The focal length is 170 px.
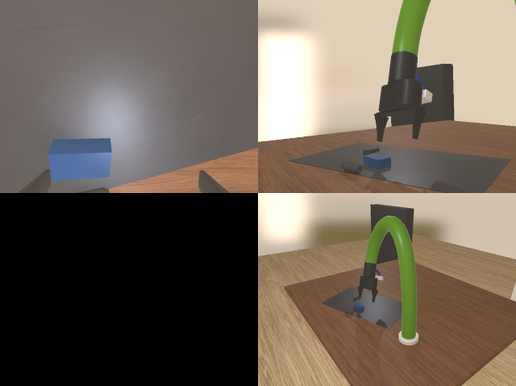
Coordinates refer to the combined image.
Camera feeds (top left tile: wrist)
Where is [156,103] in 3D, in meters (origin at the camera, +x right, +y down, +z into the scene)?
(0.026, 0.007, 0.164)

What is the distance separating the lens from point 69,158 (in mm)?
152

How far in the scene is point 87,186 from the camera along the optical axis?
203mm

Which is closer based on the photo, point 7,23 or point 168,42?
point 7,23

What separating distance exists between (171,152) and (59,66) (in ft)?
0.51

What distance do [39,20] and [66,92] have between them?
0.185 ft

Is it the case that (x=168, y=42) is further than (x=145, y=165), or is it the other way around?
(x=145, y=165)

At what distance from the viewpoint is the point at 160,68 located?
147 millimetres

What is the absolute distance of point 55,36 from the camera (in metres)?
0.12

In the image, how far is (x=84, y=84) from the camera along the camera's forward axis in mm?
142

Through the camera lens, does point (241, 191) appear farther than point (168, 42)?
Yes

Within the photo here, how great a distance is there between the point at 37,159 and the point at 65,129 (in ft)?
0.15

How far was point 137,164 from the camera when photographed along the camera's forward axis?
0.657ft

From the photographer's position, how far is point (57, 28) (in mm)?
119

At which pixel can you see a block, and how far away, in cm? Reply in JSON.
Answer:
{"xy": [80, 159], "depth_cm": 15.4}

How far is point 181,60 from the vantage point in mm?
147

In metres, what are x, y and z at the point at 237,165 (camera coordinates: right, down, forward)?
(0.154, 0.098, 0.238)

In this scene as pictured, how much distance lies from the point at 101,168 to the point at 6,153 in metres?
0.09
